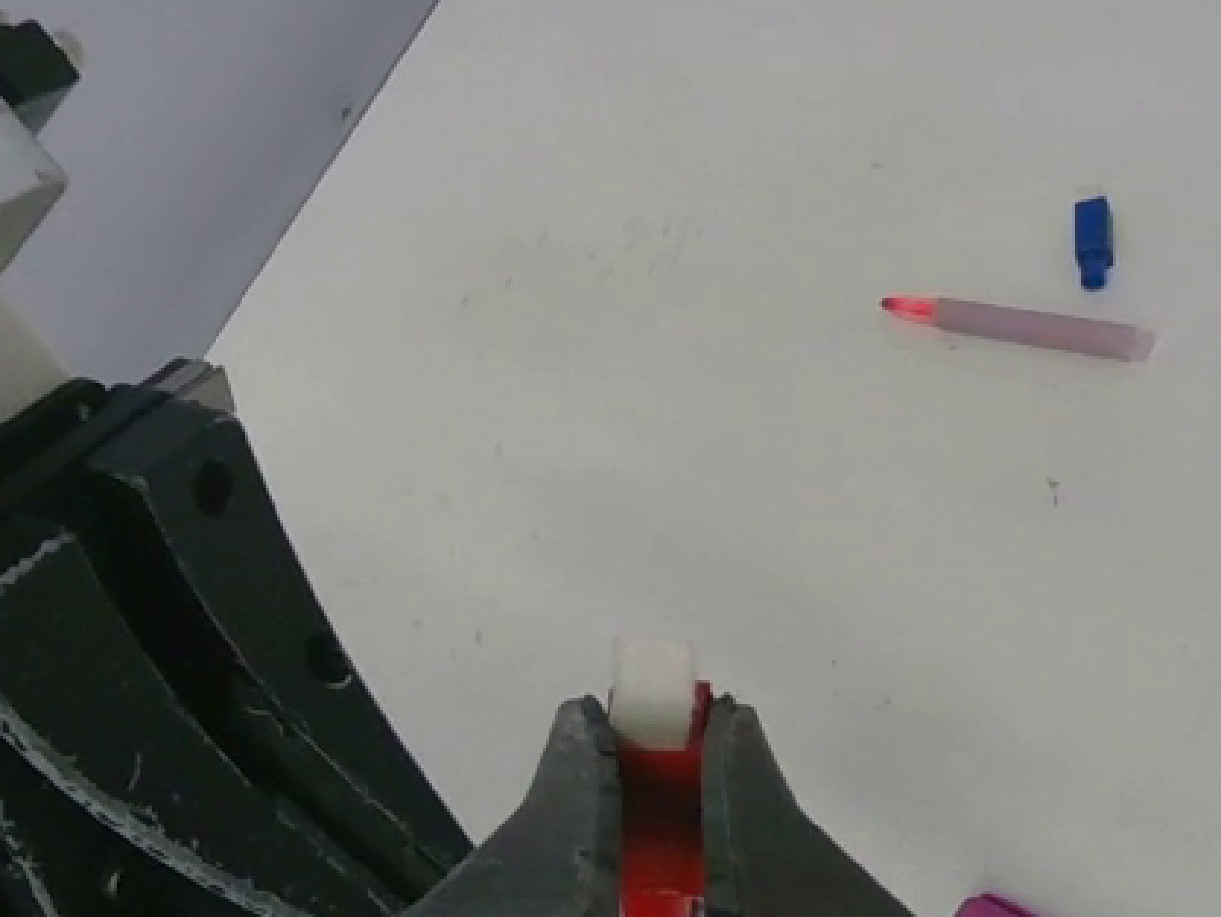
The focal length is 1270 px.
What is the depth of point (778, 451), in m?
0.488
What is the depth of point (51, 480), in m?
0.170
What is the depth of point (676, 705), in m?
0.132
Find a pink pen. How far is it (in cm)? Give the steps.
Location: (1012, 325)
Edges: (882, 305), (1151, 346)
Size in the image = sqrt((1151 - 882)^2 + (346 - 305)^2) = 272 px
Real size ≈ 10.2 cm
Distance from the camera = focal length * real size / size in the image = 1270 * 10.2 / 272 = 47.6 cm
